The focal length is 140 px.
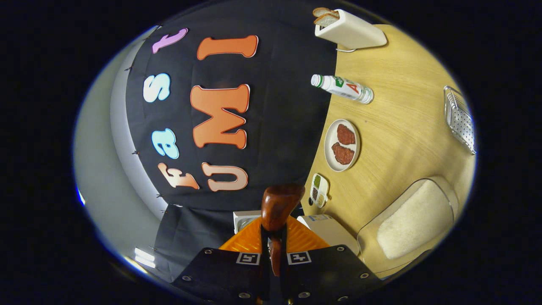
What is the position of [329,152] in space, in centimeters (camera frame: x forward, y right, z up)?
(54.5, 24.4, 1.2)

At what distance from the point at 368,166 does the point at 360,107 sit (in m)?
0.224

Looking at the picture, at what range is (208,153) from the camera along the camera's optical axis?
0.702 meters

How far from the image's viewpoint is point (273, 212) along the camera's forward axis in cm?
9.2

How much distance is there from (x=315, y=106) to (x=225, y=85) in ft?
1.442

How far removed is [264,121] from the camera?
63.1 centimetres

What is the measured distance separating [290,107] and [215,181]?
26.51 inches

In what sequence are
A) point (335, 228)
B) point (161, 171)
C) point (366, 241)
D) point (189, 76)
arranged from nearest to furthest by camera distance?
point (366, 241) < point (335, 228) < point (189, 76) < point (161, 171)

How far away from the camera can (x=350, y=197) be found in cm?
41.1

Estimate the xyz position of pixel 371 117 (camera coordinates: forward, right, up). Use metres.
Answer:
(0.317, 0.303, 0.129)

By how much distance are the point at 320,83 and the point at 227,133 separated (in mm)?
510

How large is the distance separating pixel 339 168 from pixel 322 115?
0.329 meters

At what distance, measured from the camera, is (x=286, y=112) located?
0.614 metres

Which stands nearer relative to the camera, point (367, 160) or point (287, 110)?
point (367, 160)

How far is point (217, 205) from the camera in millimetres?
948

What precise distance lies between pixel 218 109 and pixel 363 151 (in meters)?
0.627

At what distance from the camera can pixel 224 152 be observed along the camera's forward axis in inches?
27.84

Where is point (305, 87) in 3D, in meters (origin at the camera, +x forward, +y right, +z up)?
(0.545, 0.157, 0.354)

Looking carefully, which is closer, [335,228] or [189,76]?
[335,228]

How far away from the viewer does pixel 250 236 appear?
0.294ft

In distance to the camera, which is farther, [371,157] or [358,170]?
[358,170]

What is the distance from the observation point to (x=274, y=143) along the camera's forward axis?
70.4cm

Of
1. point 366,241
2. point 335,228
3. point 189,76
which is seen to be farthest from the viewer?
point 189,76
